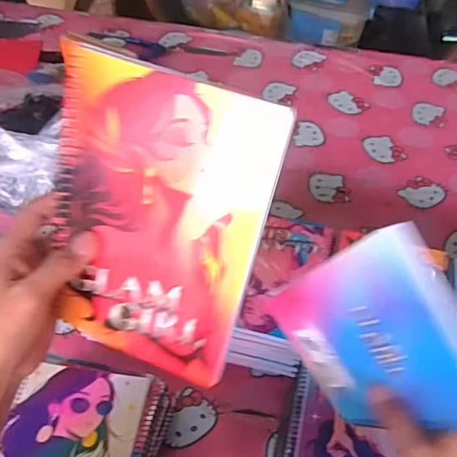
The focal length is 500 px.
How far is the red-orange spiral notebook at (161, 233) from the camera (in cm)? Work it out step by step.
Edge pixels: (182, 75), (104, 346)
Physical size ≈ 19.0 cm
Size in pixels = √((182 − 104)² + (346 − 75)²) = 282 px
Distance = focal length × physical size / size in pixels = 500 × 19.0 / 282 = 33.7 cm
